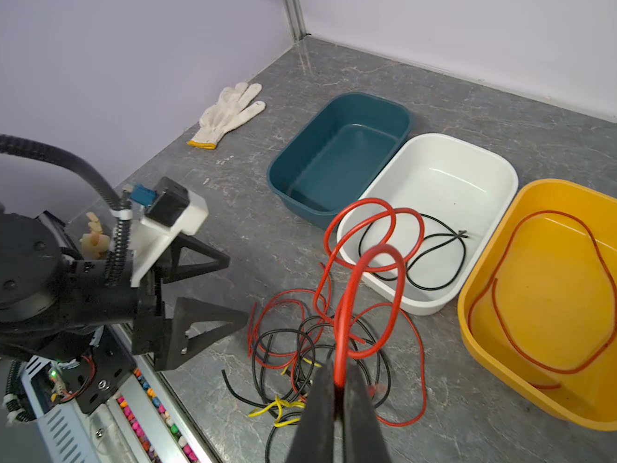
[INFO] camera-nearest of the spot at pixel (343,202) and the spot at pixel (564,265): The spot at pixel (564,265)
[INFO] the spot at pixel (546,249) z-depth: 389 millimetres
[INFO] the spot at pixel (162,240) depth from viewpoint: 303 millimetres
